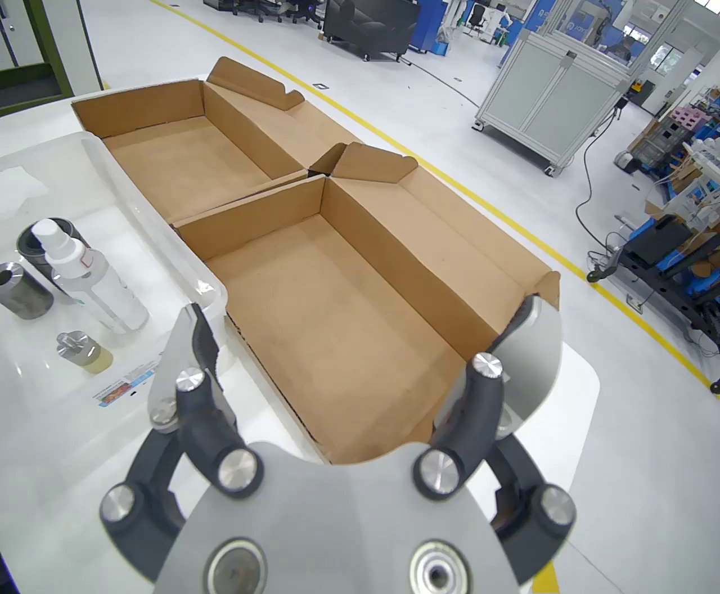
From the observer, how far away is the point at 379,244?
0.37 metres

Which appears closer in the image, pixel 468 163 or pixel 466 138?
pixel 468 163

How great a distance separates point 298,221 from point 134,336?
0.832 feet

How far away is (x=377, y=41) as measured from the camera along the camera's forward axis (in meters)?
3.15

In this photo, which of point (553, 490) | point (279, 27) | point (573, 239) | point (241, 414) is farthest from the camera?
point (279, 27)

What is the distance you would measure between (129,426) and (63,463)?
0.182ft

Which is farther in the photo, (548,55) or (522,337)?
(548,55)

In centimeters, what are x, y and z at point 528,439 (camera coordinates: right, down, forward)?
(21.6, 18.2, 31.0)

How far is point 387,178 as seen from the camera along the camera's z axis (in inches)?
19.64

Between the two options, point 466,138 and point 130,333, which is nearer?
point 130,333

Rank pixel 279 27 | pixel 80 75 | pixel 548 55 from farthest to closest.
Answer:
1. pixel 279 27
2. pixel 548 55
3. pixel 80 75

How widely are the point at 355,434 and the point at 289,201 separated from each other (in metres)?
0.30

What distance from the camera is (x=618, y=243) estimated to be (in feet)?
6.56

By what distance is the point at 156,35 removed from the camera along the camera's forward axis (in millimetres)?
2256

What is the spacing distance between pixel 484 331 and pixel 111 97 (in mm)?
651

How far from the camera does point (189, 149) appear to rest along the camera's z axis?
1.498ft

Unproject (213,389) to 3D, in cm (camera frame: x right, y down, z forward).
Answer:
(-4.2, 3.1, 8.1)

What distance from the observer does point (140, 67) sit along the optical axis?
1.84 m

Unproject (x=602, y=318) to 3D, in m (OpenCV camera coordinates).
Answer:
(1.474, 0.178, 1.471)

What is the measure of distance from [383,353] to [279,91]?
0.62m

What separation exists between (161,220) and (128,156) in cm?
29.0

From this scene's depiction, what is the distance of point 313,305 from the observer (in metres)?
0.34

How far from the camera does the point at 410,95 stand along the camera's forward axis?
284.2 cm
